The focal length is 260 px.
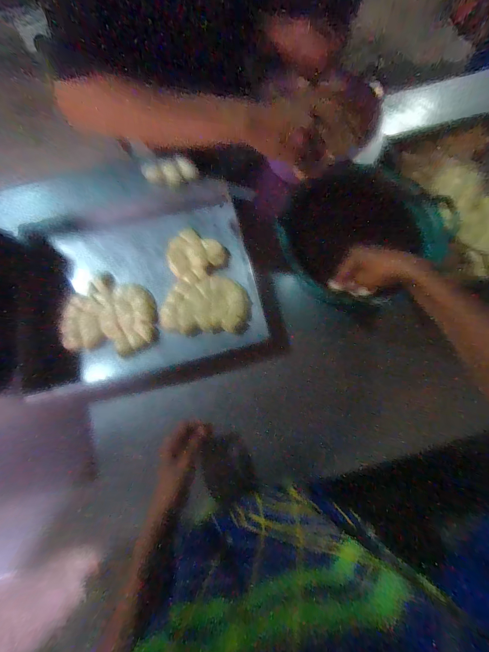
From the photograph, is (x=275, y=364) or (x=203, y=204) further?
(x=203, y=204)

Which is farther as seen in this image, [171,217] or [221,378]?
[171,217]

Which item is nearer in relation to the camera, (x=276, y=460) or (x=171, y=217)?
(x=276, y=460)

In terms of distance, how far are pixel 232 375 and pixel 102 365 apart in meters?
0.289

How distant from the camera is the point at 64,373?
65.3 cm

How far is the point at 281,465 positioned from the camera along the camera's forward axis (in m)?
0.478

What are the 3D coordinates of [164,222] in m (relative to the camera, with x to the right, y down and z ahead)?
(-0.208, -0.267, 0.673)

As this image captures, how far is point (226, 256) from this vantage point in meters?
0.629

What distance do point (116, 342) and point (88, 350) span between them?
0.079 metres

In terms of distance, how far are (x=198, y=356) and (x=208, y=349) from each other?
0.028m

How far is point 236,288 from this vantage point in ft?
1.979

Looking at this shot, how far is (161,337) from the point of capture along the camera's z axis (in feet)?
1.911

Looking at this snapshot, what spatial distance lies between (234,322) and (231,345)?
52 mm

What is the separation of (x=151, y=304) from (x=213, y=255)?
18.6 centimetres

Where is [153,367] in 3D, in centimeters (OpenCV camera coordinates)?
(-19.8, 9.1, 56.5)

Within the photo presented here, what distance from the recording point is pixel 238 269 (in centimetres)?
61.5

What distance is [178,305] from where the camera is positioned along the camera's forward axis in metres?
0.598

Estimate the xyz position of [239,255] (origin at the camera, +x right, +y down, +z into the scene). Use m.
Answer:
(-0.012, -0.169, 0.623)

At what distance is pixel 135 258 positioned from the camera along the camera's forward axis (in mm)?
634

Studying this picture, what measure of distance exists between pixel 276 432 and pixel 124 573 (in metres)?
0.312

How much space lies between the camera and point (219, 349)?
583 millimetres

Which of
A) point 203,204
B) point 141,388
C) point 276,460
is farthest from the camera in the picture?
point 203,204

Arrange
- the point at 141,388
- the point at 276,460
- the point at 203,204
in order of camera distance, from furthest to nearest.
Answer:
the point at 203,204, the point at 141,388, the point at 276,460
